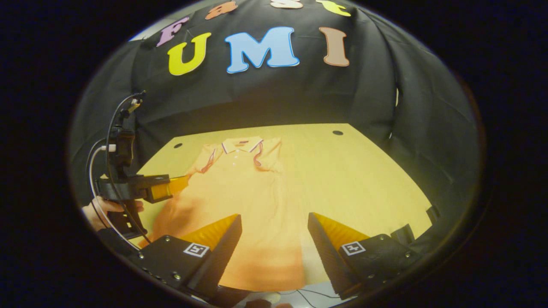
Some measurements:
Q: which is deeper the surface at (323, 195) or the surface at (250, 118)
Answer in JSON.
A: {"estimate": "surface at (250, 118)"}
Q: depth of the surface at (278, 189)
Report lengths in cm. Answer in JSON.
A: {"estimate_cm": 35.1}
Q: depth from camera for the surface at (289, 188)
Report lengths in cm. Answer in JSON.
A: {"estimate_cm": 35.3}
